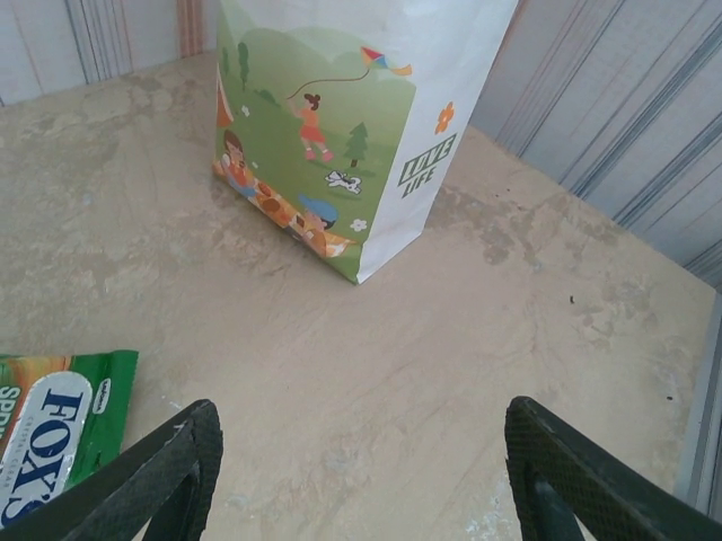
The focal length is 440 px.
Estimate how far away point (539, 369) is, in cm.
40.9
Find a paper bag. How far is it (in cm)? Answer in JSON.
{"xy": [346, 96], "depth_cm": 27.1}
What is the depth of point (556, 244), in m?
0.53
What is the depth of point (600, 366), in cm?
43.0
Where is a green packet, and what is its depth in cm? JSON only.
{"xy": [63, 405], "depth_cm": 27.2}
